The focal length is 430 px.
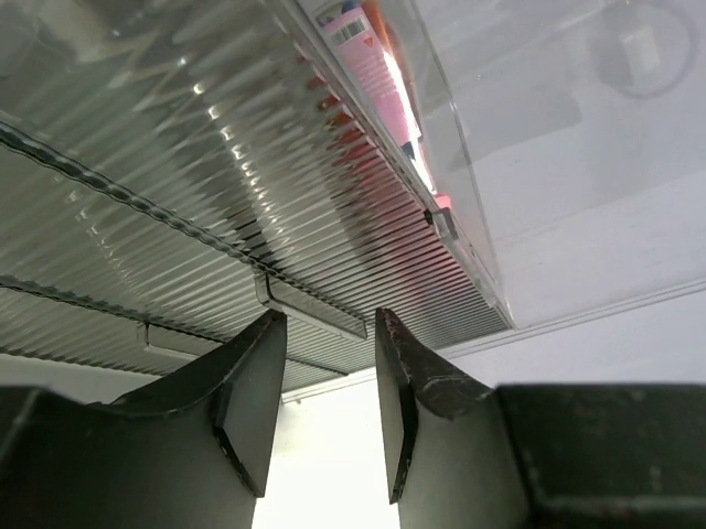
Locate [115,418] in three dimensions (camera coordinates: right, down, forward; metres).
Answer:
(-0.023, 0.015, 0.043)

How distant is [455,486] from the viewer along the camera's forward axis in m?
0.05

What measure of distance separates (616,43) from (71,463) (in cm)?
45.7

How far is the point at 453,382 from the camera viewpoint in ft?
0.27

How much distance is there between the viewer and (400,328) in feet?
0.39

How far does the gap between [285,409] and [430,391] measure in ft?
0.80

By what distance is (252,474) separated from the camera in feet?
0.31

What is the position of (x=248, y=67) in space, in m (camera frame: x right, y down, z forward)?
(-0.019, -0.040, 0.085)

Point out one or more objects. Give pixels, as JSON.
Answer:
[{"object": "ribbed drawer fronts", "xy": [166, 198]}]

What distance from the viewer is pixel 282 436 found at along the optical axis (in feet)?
0.94

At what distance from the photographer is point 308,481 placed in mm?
294

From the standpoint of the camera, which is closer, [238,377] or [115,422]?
[115,422]

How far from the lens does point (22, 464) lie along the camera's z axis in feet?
0.11

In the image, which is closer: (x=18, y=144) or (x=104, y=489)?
(x=104, y=489)

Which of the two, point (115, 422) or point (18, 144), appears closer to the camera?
point (115, 422)

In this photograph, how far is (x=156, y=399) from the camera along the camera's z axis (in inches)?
2.76

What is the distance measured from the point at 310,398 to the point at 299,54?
288 mm

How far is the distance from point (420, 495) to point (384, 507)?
1.168 feet
